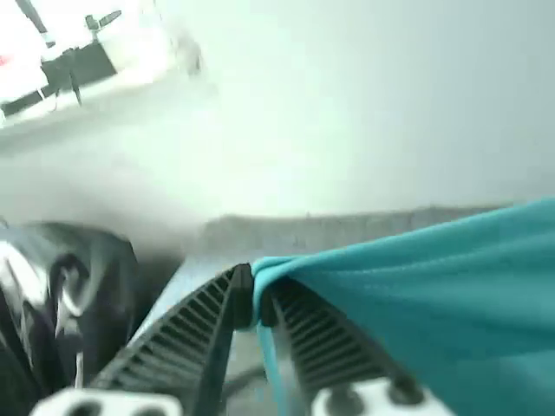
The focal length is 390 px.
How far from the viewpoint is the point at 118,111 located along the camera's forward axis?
620 mm

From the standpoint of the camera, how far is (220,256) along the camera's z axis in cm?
60.7

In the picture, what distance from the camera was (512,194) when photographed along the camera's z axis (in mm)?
483

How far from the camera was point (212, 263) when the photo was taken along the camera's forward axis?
0.603 m

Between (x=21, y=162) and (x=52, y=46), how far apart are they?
321mm

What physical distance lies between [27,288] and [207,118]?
361mm

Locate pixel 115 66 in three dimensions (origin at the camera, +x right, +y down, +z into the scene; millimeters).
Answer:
(-228, -203, 560)

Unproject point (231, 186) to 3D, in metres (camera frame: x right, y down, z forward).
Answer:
(-0.072, -0.036, 0.638)

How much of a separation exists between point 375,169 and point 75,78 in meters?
0.465

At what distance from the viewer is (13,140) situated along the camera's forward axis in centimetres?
75.3

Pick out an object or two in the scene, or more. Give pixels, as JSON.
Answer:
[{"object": "teal shirt", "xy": [425, 287]}]

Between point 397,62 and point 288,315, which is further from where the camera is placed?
point 397,62

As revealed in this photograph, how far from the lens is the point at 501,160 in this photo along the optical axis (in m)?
0.467

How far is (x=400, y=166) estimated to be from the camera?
20.32 inches

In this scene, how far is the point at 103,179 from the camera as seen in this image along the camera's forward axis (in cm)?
73.5

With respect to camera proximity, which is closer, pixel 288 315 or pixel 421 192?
pixel 288 315

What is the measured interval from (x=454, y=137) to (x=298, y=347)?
446 millimetres

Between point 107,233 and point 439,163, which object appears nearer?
point 439,163
